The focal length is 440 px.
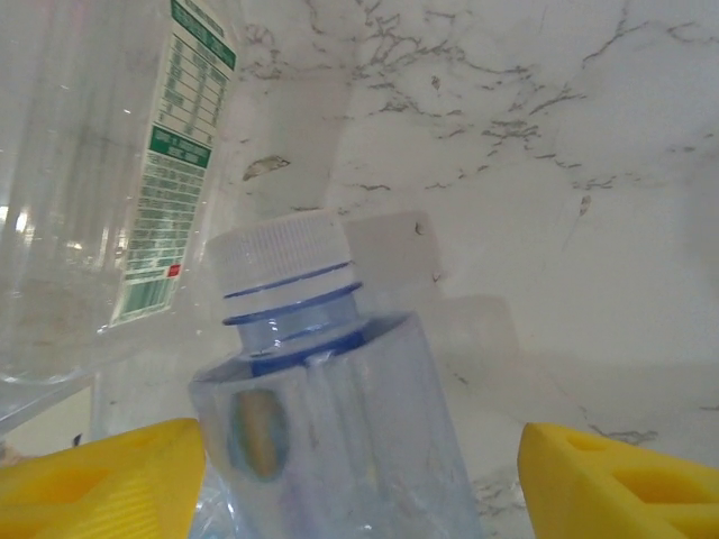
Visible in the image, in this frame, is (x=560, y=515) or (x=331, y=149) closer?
(x=560, y=515)

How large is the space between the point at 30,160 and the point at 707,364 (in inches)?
8.31

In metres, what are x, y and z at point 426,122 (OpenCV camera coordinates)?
(0.019, -0.042, 0.124)

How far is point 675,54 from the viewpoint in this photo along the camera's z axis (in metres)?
0.115

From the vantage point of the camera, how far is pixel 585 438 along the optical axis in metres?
0.082

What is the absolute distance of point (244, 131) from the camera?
0.131 m

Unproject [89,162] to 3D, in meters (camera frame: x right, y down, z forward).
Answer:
(-0.085, -0.035, 0.138)

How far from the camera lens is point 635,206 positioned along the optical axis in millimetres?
120

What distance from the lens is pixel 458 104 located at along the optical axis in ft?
0.402

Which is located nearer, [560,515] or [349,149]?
[560,515]

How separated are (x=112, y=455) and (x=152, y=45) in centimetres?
11.7

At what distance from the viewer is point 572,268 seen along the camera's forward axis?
12.3 cm

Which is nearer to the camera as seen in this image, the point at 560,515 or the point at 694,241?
the point at 560,515

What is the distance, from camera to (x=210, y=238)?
135 millimetres

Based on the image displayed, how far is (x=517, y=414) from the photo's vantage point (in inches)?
5.07

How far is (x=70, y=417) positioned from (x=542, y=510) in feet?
0.375

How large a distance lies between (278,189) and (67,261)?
74 millimetres

